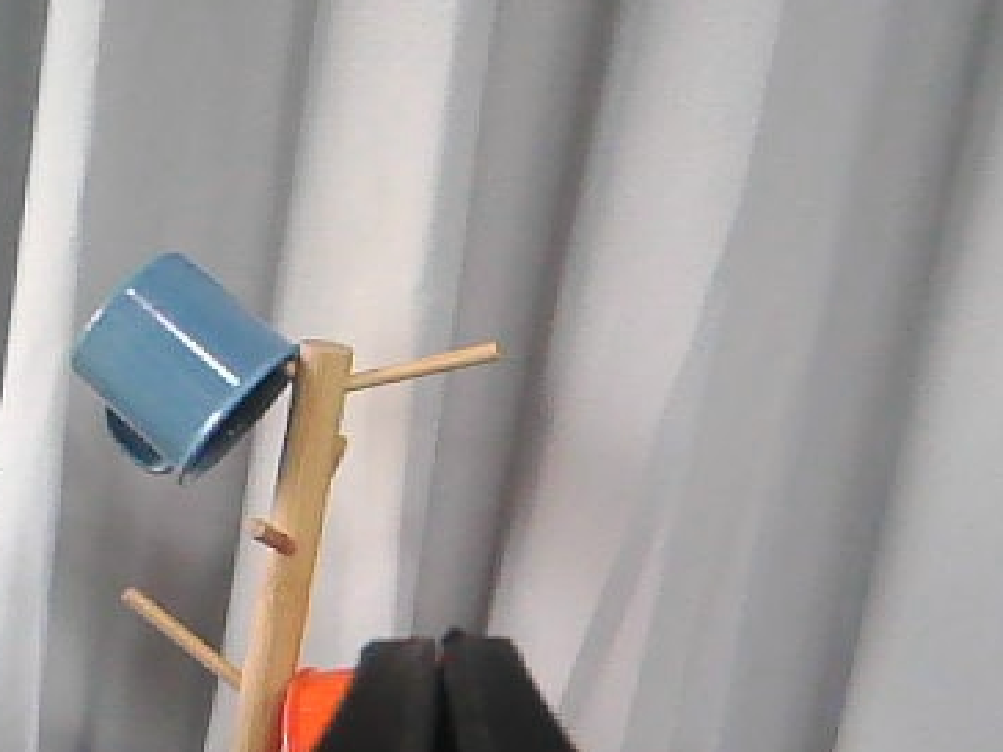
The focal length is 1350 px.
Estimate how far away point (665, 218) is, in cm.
61.0
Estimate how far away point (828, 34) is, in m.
0.585
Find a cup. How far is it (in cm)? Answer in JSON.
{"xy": [183, 364], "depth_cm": 53.1}
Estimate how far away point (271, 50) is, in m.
0.659
